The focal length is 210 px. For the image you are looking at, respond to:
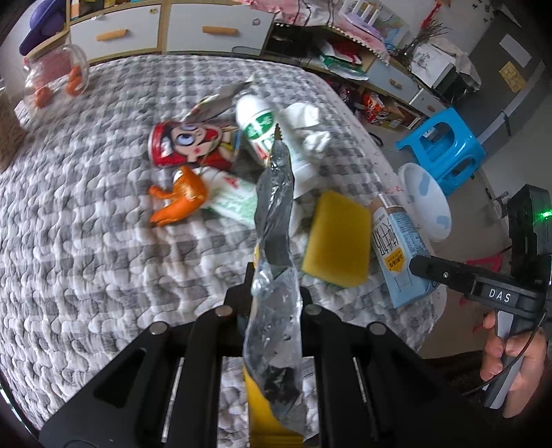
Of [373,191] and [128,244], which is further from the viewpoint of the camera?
[373,191]

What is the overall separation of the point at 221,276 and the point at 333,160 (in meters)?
0.216

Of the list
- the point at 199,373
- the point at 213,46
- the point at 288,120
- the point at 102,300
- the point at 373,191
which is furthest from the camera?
the point at 213,46

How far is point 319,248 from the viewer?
17.9 centimetres

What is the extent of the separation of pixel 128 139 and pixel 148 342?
0.750ft

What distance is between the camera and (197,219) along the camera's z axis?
0.189 m

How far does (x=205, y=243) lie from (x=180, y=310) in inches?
2.50

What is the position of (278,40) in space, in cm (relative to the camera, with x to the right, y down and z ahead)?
(4.5, -69.2, 61.9)

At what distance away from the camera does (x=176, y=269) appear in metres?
0.162

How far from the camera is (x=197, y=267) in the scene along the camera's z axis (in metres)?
0.170

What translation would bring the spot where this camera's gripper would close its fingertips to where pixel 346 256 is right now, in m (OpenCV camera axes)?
(0.072, 0.001, 0.050)

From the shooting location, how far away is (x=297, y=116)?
201 millimetres

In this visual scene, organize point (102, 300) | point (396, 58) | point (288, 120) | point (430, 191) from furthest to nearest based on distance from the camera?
point (396, 58) > point (430, 191) > point (288, 120) > point (102, 300)

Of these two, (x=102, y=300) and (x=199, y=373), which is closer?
(x=199, y=373)

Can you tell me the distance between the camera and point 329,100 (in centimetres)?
38.6

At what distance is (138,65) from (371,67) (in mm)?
1027

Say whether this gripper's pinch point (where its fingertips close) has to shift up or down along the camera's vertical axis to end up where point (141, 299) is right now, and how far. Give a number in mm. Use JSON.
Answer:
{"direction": "down", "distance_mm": 31}

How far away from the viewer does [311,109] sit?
7.83 inches

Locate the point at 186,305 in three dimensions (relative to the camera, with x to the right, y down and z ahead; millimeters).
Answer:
(-65, 71, 151)

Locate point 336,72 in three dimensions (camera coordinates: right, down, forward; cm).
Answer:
(31.7, -66.4, 77.2)

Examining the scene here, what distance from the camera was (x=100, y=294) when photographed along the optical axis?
0.127m

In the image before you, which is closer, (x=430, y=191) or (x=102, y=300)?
(x=102, y=300)

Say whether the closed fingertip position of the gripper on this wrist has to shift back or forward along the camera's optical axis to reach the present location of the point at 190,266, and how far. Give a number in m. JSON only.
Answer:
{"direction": "forward", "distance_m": 0.038}

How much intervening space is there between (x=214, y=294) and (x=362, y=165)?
0.278 meters

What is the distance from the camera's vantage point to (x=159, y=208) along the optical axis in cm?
17.9

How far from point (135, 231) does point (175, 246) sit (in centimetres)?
4.0

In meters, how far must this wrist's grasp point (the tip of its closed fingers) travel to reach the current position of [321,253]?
0.066
